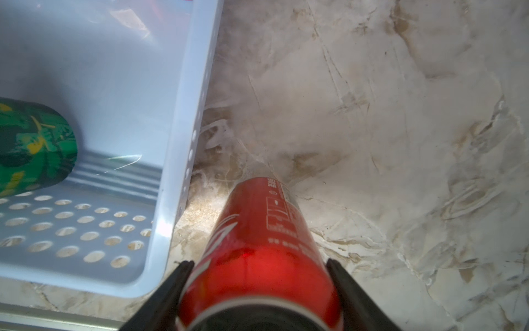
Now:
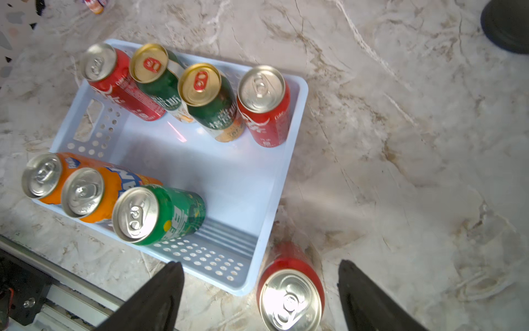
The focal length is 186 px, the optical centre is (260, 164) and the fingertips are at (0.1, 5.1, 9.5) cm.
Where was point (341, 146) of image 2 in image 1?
[326, 5]
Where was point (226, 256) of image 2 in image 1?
[131, 213]
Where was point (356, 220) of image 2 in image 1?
[338, 134]
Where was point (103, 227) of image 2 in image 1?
out of view
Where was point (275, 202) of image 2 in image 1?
[191, 99]
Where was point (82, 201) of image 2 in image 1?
out of view
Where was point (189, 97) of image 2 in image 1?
out of view
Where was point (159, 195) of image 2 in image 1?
out of view
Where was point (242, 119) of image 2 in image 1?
out of view
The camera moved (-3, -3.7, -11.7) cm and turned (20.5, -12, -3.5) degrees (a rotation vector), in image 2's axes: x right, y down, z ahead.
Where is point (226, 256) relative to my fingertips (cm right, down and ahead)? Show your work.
Same point in image 1: (131, 213)
Lens distortion: small
Corrected for the turn = (131, 213) rotated by (-20.5, 12, 3.5) degrees = (163, 276)
Disparity in x = 163 − 226 = -63 px
Pixels from centre = 163 − 260 = -97 px
Depth = (focal length × move right − pixels from centre × move ahead) / disparity = (186 × (-3) − (-97) × (-11.7)) / (-63) = (-558 − 1134.9) / (-63) = -1692.9 / (-63) = 26.9 cm
Right of the camera ≈ -5.0 cm
Down from the camera ≈ 12.4 cm
From the fingertips = (right, down, depth) − fingertips = (-5.0, 12.4, 26.9) − (0.1, 5.1, 9.5) = (-5.1, 7.3, 17.4) cm
Would the fingertips close on that exact spot? no
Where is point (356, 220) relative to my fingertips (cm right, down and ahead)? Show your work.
Same point in image 1: (338, 134)
Lens distortion: small
Corrected for the turn = (338, 134) rotated by (-20.5, 12, 3.5) degrees = (390, 209)
Disparity in x = 390 − 356 = 34 px
Pixels from centre = 390 − 260 = 130 px
Depth = (focal length × move right − pixels from centre × move ahead) / disparity = (186 × (-3) − 130 × (-11.7)) / 34 = (-558 − (-1521)) / 34 = 963 / 34 = 28.3 cm
Right of the camera ≈ 14.6 cm
Down from the camera ≈ 7.9 cm
From the fingertips = (right, down, depth) − fingertips = (14.6, 7.9, 28.3) − (0.1, 5.1, 9.5) = (14.5, 2.8, 18.8) cm
Would the fingertips close on that exact spot? no
